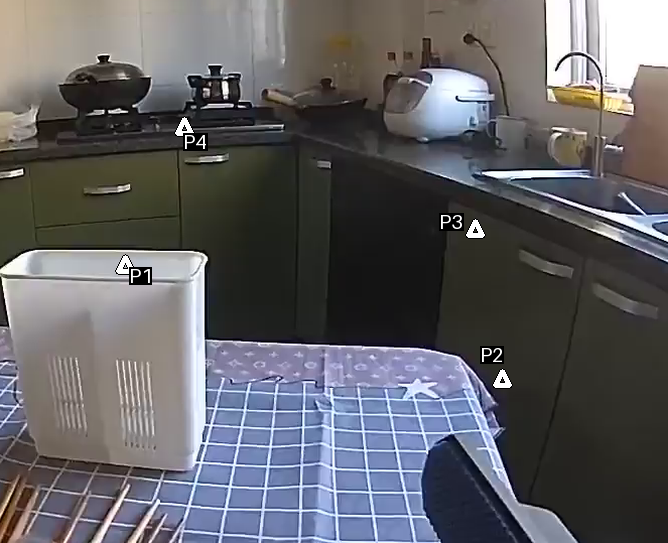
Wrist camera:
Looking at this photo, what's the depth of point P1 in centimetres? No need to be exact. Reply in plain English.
The depth is 45 cm.
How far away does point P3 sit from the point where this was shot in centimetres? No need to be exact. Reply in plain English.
Maybe 118 cm.
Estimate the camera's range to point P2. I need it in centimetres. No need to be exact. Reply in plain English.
115 cm or so.
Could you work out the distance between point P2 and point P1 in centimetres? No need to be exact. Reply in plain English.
I get 88 cm.
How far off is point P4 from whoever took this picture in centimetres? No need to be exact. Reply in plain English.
201 cm from the camera.
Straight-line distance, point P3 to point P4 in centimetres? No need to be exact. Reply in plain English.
My estimate is 120 cm.
